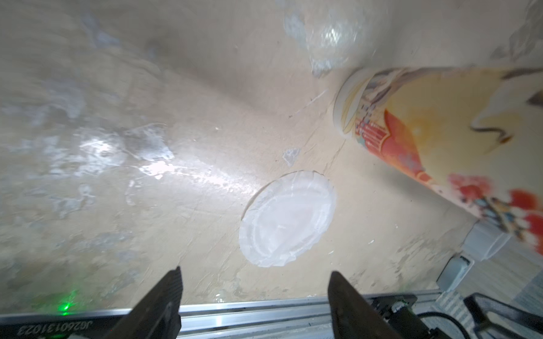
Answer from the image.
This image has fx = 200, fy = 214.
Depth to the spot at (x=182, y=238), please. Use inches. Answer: 6.6 inches
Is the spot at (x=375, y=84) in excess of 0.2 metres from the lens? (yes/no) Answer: no
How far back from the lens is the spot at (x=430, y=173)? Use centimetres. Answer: 12.2 centimetres
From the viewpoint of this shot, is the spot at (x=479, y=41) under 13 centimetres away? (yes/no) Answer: no
